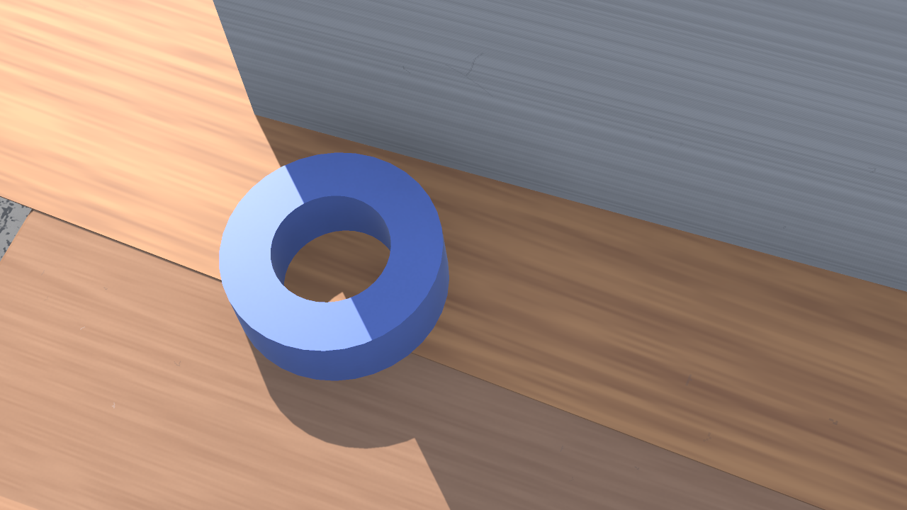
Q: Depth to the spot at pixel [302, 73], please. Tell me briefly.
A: About 385 mm from the camera.
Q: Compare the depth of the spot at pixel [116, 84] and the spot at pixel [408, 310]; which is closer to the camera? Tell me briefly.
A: Should be the spot at pixel [408, 310].
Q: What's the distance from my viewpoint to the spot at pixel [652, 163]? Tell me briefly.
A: Approximately 361 mm.
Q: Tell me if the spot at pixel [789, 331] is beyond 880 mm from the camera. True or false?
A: False.
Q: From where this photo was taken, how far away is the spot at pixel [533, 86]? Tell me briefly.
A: Estimated at 350 mm.
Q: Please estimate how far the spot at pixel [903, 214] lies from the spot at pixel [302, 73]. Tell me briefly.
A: About 162 mm, straight-line.
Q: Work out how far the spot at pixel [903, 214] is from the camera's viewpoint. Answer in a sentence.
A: Its depth is about 341 mm.
